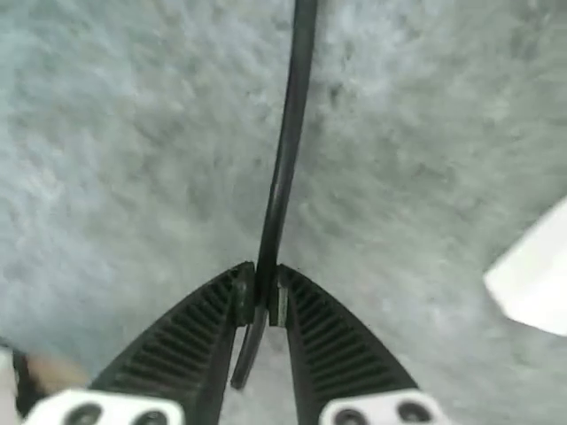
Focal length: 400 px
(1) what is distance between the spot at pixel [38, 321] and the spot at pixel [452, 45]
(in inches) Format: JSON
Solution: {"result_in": 7.4}
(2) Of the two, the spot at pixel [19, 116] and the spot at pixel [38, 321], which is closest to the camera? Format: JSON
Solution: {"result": "spot at pixel [19, 116]"}
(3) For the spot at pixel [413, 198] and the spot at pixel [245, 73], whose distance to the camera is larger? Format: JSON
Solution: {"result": "spot at pixel [413, 198]"}
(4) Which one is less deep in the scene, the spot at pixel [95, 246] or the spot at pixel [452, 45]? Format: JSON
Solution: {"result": "spot at pixel [452, 45]"}
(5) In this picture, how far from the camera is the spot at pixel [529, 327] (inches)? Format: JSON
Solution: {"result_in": 6.8}
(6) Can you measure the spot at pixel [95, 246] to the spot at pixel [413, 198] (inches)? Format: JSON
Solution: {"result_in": 4.7}
